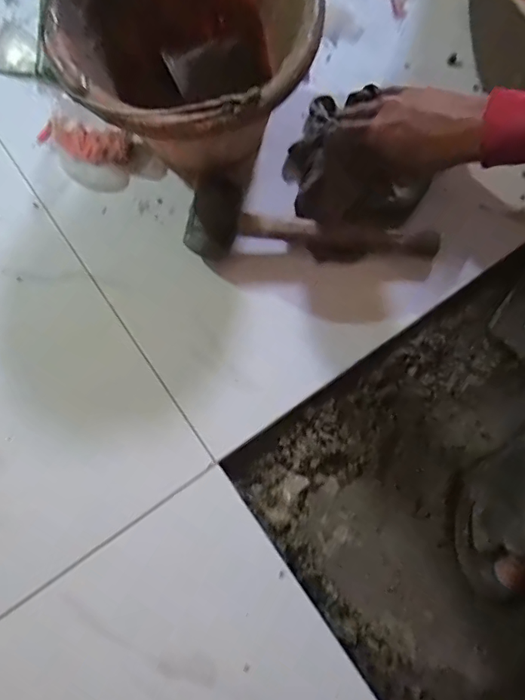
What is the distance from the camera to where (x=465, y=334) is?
1.839 feet

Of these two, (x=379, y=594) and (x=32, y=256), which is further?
(x=32, y=256)

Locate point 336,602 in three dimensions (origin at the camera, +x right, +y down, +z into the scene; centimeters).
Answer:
(7.5, 25.8, 50.5)

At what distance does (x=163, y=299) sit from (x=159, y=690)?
0.40 metres

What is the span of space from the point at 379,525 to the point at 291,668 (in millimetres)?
165

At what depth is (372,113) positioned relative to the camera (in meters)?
0.49

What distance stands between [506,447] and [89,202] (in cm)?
54.5

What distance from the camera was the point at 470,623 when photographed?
0.50 m

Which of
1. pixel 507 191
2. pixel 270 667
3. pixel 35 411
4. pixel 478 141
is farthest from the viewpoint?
pixel 507 191

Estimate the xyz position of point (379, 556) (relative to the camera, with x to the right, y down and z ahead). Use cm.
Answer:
(12.1, 21.5, 51.4)

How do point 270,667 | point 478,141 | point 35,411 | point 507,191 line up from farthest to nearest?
point 507,191 → point 35,411 → point 270,667 → point 478,141

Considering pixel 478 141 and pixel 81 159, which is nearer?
pixel 478 141

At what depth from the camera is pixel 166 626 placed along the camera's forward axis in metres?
0.50

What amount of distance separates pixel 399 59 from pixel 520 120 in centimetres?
28.2

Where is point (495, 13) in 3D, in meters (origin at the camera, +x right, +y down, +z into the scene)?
(0.289, -0.417, 0.613)

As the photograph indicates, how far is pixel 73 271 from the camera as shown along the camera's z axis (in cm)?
56.4

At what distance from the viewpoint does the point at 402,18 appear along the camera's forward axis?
0.61 metres

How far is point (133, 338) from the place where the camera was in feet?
1.81

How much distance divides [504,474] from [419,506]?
9.6 cm

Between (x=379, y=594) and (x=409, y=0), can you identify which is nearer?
(x=379, y=594)

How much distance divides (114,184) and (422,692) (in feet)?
2.05

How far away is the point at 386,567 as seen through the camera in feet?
1.67

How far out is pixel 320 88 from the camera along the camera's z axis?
1.973ft
